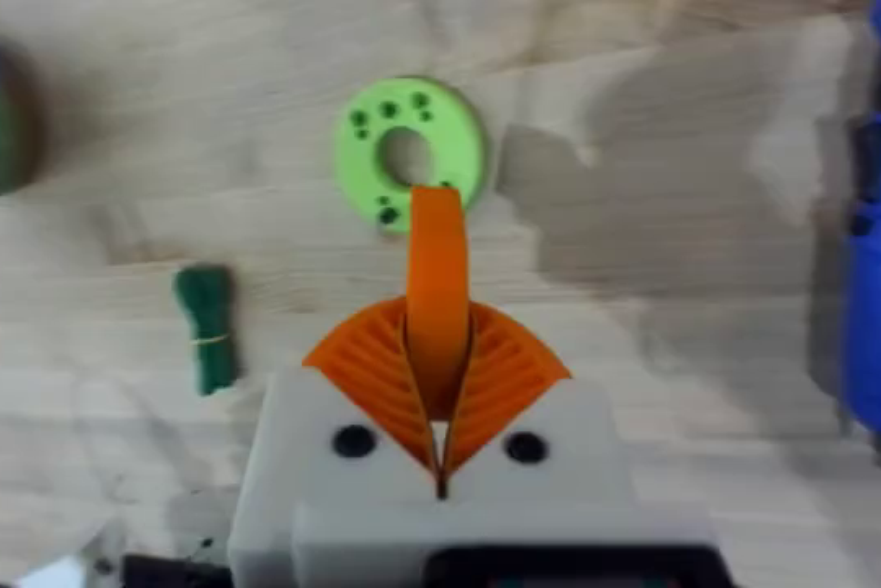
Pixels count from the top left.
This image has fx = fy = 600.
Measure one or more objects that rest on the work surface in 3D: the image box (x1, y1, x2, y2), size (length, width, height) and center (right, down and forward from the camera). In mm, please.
- lime green plastic ring: [334, 77, 485, 232], [88, 80, 21], [-18, -84, 349] mm
- green wire bundle: [175, 265, 238, 397], [94, 27, 27], [-163, 25, 432] mm

